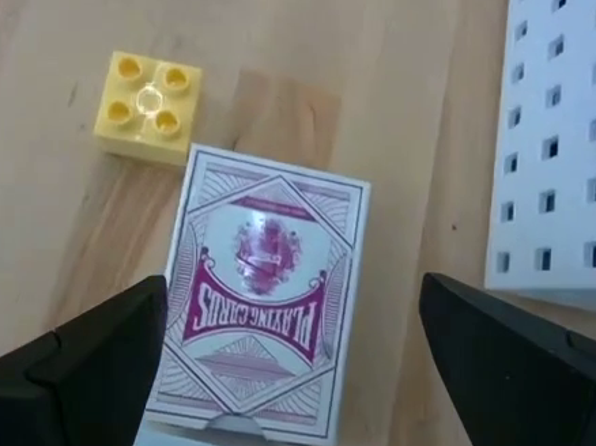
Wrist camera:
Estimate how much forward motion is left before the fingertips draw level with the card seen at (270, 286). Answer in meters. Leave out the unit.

0.032

